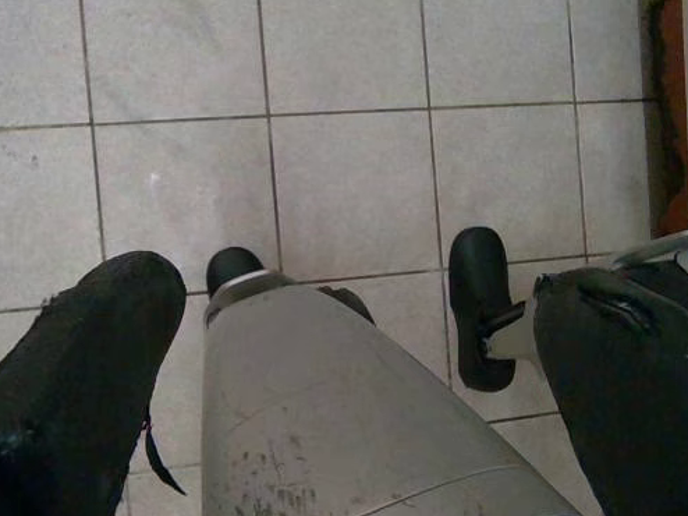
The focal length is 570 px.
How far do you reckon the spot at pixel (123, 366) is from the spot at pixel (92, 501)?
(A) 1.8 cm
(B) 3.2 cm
(A) 1.8 cm
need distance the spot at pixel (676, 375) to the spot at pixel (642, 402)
0.6 cm
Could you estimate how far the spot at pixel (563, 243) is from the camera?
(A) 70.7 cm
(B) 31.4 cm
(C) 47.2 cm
(A) 70.7 cm
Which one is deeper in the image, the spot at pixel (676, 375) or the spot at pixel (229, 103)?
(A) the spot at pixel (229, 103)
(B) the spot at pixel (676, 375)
(A) the spot at pixel (229, 103)
